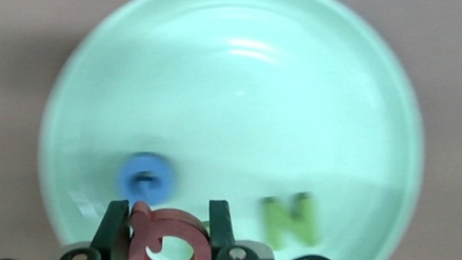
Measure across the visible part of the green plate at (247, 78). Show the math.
True size ≈ 19.2 cm
Edges: (52, 95), (420, 141)
Size in the image = √((420 − 52)² + (141 − 95)²) = 371 px
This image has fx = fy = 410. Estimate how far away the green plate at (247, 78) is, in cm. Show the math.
Depth = focal length × true size / size in the image = 410 × 19.2 / 371 = 21.2 cm
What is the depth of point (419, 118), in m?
0.237
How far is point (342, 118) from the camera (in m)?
0.231
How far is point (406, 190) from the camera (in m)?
0.216
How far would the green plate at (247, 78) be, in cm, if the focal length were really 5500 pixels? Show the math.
Depth = focal length × true size / size in the image = 5500 × 19.2 / 371 = 284.6 cm
